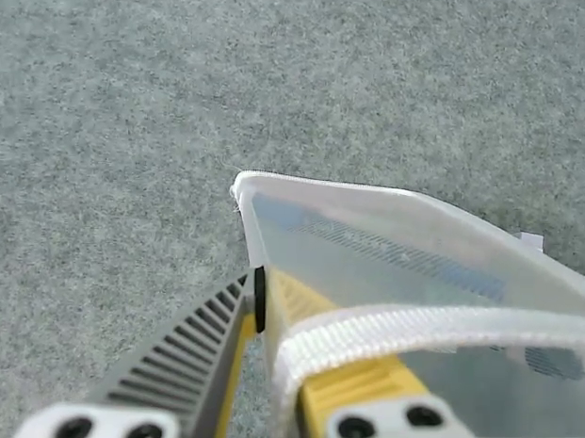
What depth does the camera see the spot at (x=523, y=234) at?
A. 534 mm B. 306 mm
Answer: B
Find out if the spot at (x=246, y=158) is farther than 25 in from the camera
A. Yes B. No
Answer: B
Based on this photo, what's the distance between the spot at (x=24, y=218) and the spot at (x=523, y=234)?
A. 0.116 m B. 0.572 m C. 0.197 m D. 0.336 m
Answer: D
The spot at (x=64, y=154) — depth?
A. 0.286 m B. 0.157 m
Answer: A
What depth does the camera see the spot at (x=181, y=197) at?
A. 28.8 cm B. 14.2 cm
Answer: A
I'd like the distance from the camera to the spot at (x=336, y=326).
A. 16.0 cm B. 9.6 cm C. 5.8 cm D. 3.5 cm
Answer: B
